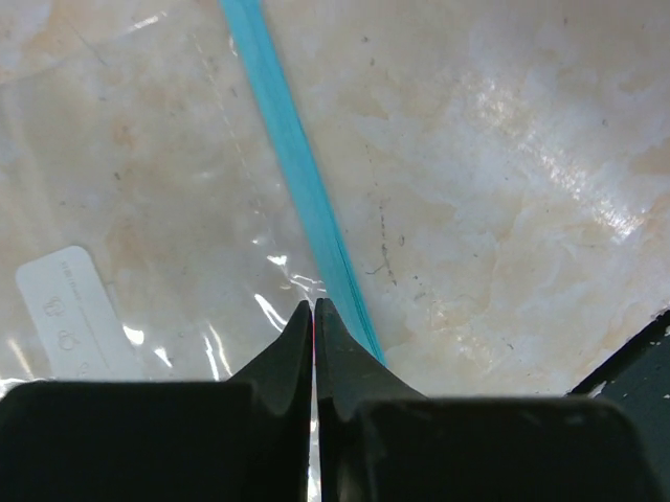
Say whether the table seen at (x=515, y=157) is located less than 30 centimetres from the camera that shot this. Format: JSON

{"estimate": true}

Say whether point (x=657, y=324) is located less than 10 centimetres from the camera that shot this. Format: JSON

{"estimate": false}

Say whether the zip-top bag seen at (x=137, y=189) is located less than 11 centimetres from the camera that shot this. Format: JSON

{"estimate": false}

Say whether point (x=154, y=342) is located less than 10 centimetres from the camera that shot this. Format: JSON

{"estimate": false}

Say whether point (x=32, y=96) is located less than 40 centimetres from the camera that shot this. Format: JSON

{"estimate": true}

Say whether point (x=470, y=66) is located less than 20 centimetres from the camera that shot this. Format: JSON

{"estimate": true}

